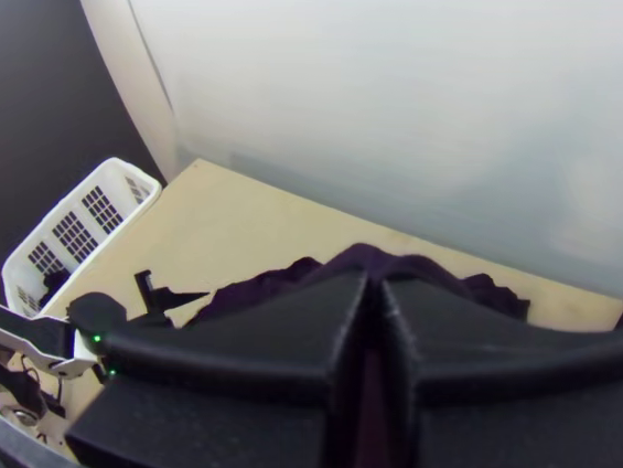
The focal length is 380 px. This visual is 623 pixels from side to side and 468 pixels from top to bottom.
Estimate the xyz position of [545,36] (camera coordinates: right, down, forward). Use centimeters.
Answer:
(28.5, -24.0, 35.7)

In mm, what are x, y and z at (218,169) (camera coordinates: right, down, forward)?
(-229, -151, 900)

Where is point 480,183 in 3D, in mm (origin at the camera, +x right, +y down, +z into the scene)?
(290, -83, 605)

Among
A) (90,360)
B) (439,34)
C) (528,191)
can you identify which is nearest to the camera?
(90,360)

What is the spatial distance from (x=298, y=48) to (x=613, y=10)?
539 mm

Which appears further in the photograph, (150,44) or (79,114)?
(79,114)

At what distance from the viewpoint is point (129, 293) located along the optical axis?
705 mm

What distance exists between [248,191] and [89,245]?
72.0 cm

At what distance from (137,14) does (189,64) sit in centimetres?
29.4

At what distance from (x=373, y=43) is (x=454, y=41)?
142 mm

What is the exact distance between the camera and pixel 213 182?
0.868 meters

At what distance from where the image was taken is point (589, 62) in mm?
338

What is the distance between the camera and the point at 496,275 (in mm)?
526

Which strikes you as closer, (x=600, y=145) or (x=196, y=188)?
(x=600, y=145)

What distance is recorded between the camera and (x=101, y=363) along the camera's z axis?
39.3 centimetres

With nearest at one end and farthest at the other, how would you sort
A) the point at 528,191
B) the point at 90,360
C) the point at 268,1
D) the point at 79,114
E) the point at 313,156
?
the point at 90,360, the point at 528,191, the point at 268,1, the point at 313,156, the point at 79,114

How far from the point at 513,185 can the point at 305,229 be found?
374 millimetres

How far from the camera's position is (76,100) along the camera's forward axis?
55.02 inches

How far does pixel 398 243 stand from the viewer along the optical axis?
0.622m

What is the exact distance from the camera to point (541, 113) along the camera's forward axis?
43.7 centimetres

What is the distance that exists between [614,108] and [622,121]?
0.023 m

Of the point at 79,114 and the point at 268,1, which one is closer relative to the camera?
the point at 268,1

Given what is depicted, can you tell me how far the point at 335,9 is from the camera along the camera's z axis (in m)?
0.534
